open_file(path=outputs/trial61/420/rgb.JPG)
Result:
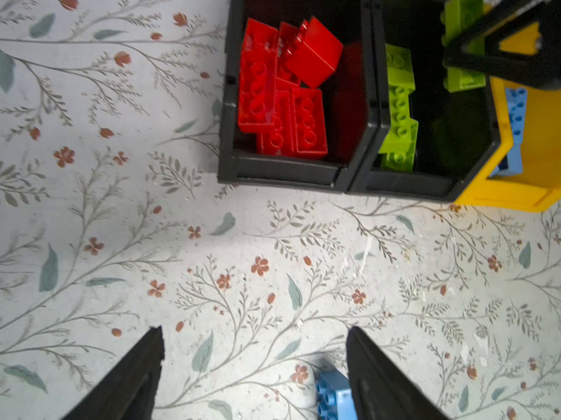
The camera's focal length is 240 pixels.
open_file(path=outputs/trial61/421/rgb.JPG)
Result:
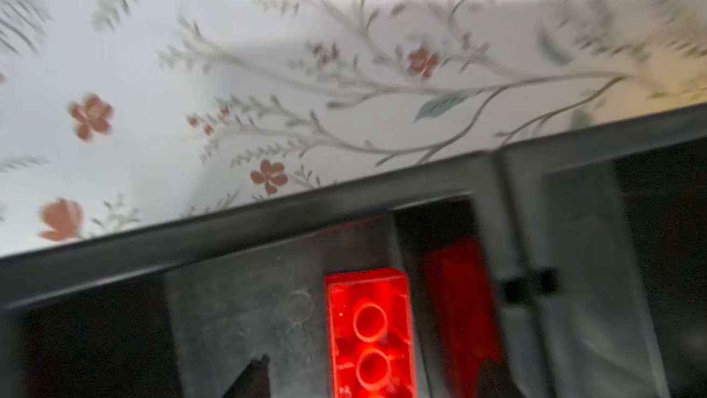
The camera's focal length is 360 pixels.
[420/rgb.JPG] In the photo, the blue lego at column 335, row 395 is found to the right of the gripper.
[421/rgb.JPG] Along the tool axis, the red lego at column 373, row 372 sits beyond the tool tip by 3cm.
